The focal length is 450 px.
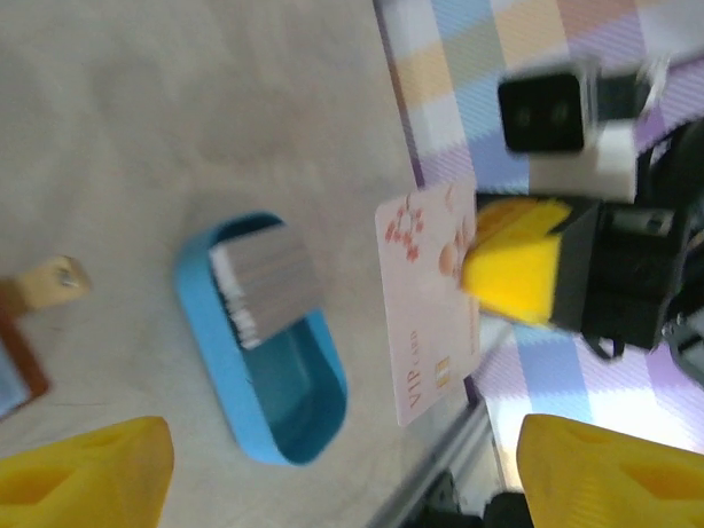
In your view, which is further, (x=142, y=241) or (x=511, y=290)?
(x=142, y=241)

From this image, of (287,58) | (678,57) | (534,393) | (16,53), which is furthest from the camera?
(534,393)

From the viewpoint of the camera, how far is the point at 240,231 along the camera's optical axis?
0.327 m

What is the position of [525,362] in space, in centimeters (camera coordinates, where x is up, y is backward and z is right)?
(-16.5, -75.6, 29.0)

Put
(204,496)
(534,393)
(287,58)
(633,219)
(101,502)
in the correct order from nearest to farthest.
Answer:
(101,502) → (633,219) → (204,496) → (287,58) → (534,393)

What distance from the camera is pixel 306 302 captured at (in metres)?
0.341

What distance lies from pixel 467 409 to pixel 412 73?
22.87 inches

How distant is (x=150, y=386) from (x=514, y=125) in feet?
0.867

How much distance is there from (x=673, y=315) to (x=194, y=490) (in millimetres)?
319

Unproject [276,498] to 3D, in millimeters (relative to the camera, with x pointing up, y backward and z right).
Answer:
(-187, -352, -60)

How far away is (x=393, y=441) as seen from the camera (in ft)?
1.690

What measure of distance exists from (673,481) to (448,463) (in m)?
0.606

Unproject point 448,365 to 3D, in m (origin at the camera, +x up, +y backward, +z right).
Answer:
(-0.041, -0.181, 0.039)

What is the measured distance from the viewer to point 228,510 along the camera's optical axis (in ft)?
1.023

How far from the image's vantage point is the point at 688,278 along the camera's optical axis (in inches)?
10.83

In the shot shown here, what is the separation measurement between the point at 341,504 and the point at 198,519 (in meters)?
0.162

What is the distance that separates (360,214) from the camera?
22.05 inches

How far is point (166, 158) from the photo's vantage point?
33.1 cm

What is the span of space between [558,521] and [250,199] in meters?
0.359

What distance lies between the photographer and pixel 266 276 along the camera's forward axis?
1.016 ft

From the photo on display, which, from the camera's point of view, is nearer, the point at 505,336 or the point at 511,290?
the point at 511,290

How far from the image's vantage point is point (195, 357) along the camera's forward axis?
1.037 feet

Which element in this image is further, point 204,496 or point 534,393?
point 534,393
